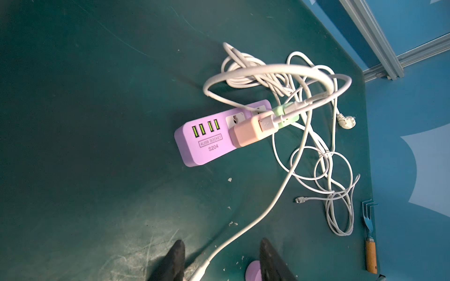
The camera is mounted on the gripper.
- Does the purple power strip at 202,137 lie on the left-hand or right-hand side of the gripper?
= left
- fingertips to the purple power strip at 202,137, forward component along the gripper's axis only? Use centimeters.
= 10.7
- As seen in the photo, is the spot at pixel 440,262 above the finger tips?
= no
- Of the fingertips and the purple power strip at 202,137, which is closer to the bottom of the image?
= the fingertips
